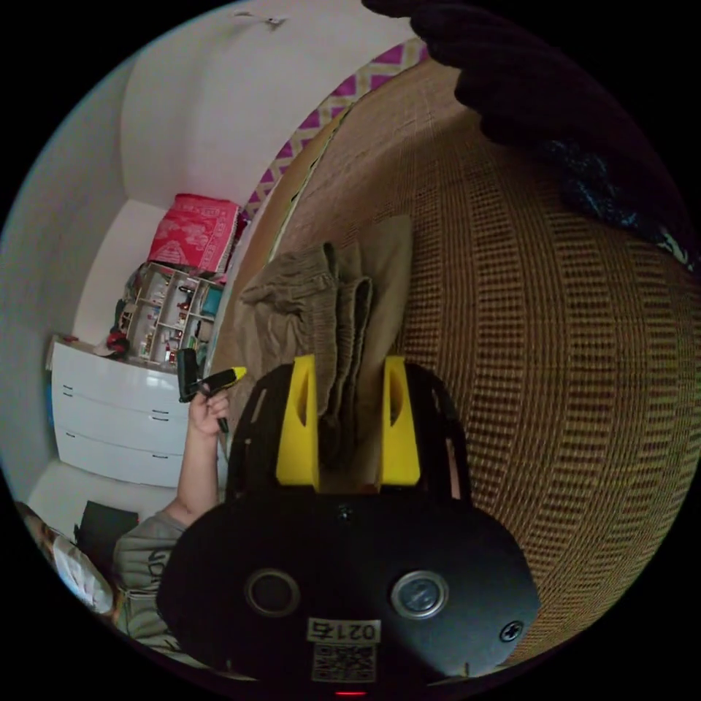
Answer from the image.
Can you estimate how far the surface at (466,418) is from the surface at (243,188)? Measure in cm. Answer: My estimate is 287.2 centimetres.
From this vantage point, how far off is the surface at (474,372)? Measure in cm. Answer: Estimated at 15.4 centimetres.
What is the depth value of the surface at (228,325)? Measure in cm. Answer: Looks like 113.2 centimetres.
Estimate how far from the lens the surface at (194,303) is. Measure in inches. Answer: Approximately 90.9 inches.
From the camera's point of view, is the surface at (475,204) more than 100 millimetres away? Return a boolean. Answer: true
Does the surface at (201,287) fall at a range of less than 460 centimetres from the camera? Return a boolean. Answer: true
